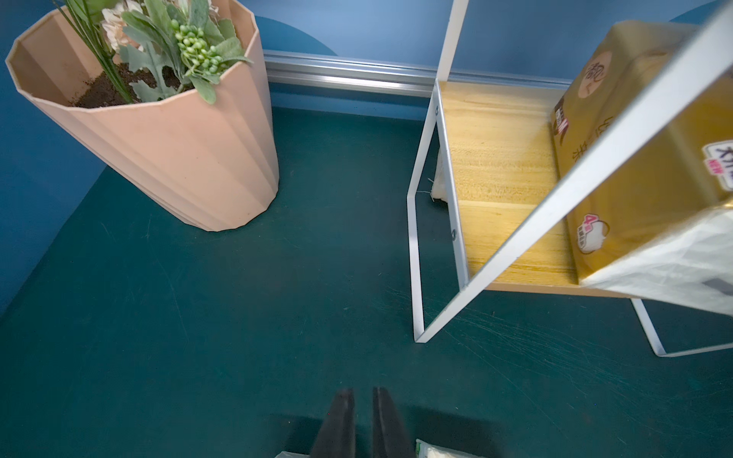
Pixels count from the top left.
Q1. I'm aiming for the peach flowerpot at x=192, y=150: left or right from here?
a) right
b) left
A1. b

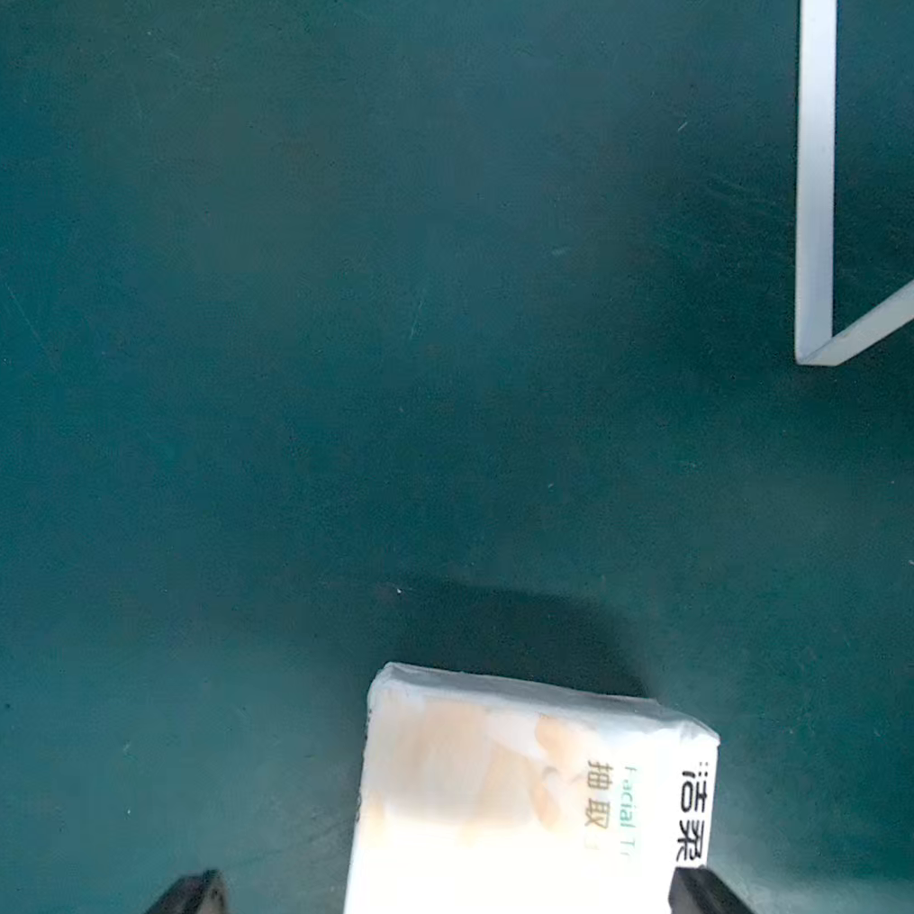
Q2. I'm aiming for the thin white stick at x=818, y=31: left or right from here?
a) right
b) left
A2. a

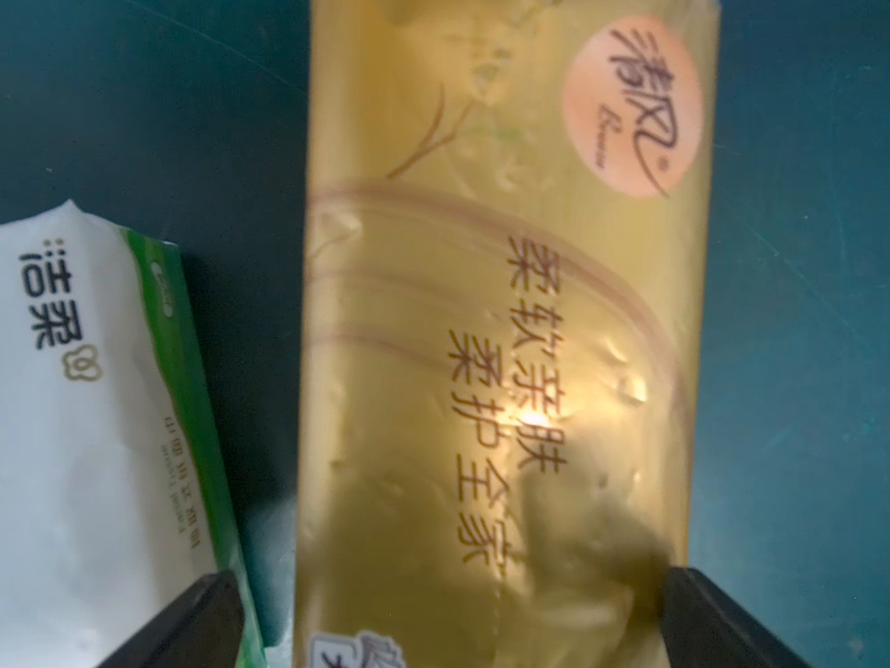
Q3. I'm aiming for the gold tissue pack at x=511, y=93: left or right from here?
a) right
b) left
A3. a

